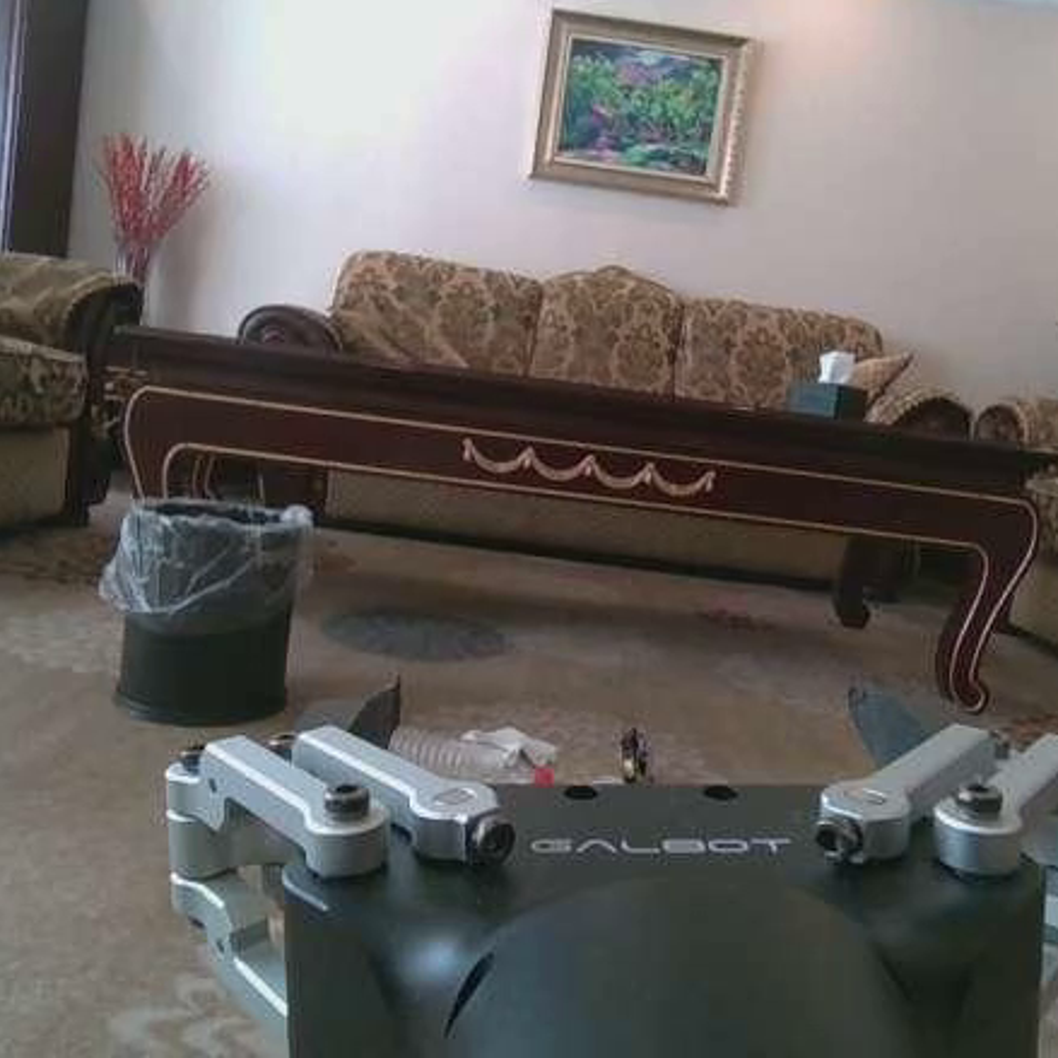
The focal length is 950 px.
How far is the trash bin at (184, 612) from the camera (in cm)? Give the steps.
Actual span ≈ 20.9 cm
Edges: (120, 608), (291, 619)
Span in the image = √((291 − 120)² + (619 − 608)²) = 171 px
Distance from the camera = focal length × actual span ÷ span in the image = 950 × 20.9 ÷ 171 = 116.1 cm
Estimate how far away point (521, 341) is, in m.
3.40
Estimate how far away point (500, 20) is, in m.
3.60
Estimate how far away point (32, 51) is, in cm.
323.2
